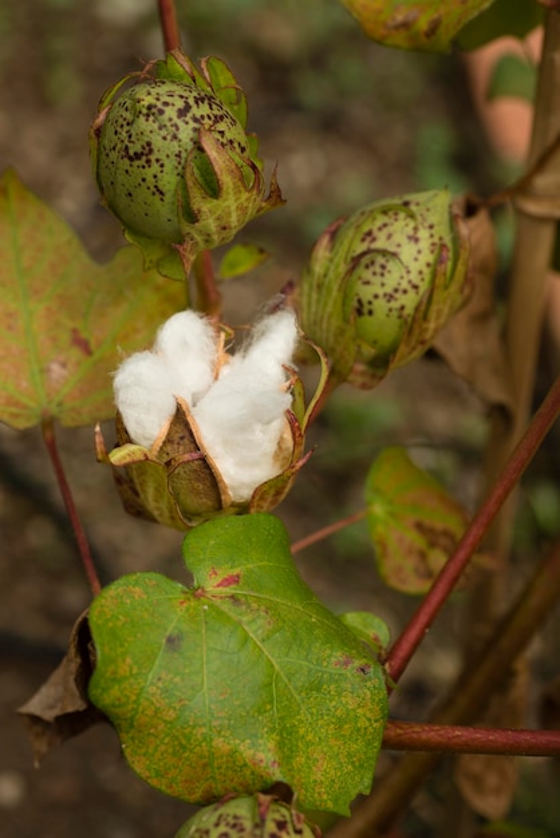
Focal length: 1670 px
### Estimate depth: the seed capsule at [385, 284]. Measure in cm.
Around 41.2 cm.

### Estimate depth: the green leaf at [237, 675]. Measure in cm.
Around 35.2 cm.

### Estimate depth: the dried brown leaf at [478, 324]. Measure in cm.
Around 49.6 cm.

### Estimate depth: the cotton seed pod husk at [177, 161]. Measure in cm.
Around 36.1 cm.

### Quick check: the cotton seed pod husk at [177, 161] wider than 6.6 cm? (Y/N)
N.

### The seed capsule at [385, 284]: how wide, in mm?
Approximately 38 mm.

